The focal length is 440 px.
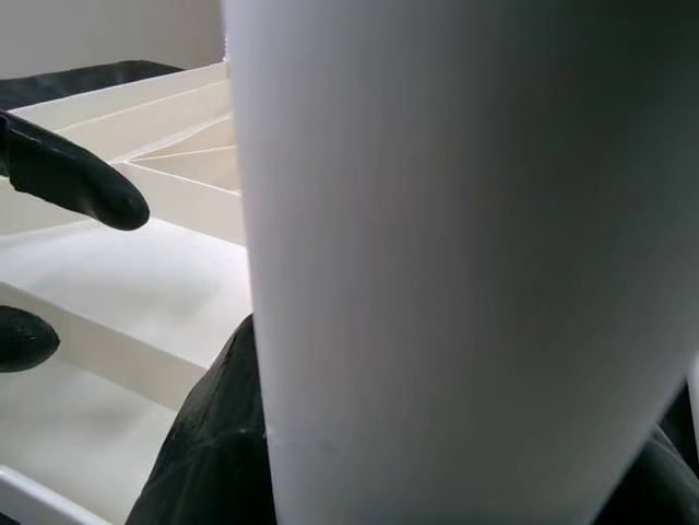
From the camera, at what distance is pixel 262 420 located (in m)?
0.07

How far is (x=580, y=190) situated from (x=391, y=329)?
2.6cm

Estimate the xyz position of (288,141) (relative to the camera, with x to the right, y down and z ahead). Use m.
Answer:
(-0.007, -0.014, 0.052)

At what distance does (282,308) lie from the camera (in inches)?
2.39

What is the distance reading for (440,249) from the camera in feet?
0.16

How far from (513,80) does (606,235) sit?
0.064 feet

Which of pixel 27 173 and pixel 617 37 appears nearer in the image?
pixel 617 37

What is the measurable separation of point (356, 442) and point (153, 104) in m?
0.41

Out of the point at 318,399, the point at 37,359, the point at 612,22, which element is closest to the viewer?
the point at 612,22

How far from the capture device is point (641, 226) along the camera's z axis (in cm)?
4.7

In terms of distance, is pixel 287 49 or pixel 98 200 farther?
pixel 98 200

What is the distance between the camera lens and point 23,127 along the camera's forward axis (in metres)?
0.17

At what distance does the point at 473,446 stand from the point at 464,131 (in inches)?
1.66

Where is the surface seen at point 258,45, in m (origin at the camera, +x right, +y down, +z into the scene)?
(-0.010, -0.024, 0.050)

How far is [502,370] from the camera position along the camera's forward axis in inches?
2.16

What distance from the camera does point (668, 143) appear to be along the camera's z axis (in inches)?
1.71

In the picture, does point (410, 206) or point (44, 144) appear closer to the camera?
point (410, 206)

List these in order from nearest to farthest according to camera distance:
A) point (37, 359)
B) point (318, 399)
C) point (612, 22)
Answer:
point (612, 22)
point (318, 399)
point (37, 359)

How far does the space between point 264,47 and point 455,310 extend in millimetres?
37

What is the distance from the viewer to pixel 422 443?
61 millimetres

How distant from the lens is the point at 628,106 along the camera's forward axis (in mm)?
42

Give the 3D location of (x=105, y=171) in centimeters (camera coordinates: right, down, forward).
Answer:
(-9.9, -3.5, 17.8)
